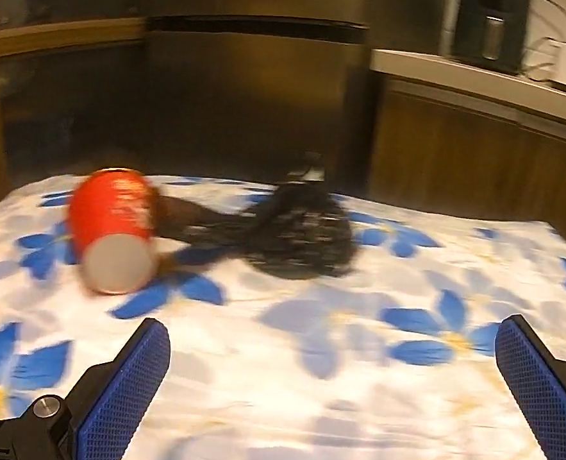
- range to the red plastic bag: Not in frame.
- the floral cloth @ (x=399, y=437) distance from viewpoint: 0.180 m.
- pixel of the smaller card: Not in frame.
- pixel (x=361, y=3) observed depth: 0.698 m.
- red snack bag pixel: Not in this picture.
